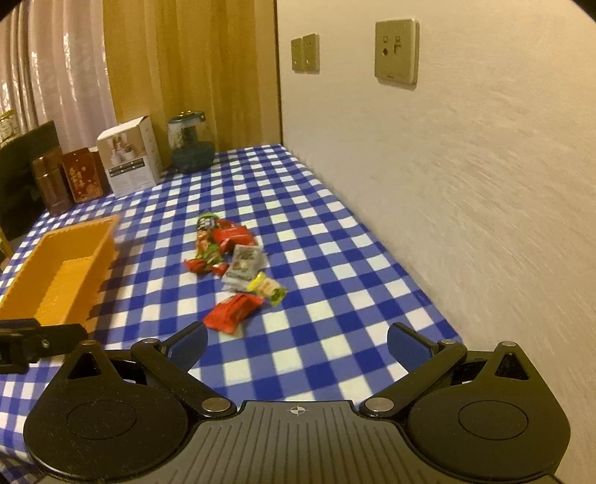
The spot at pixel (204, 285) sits 37 cm from the camera.
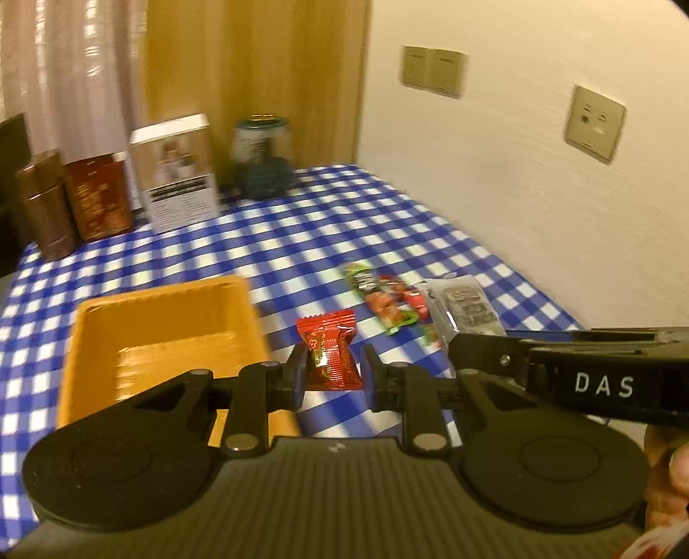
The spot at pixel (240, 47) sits 51 cm from the camera.
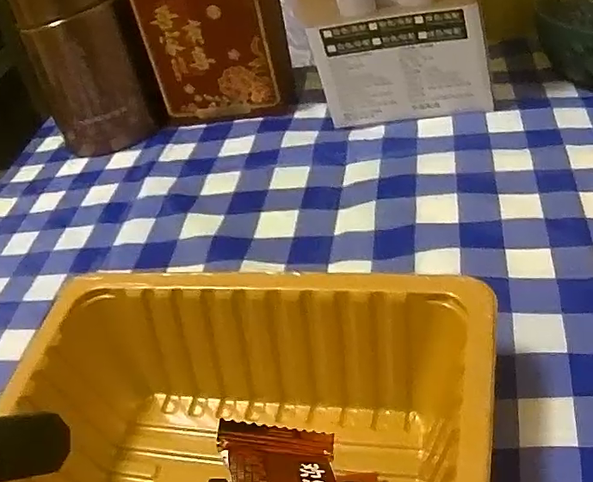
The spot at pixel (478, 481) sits 19 cm from the camera.
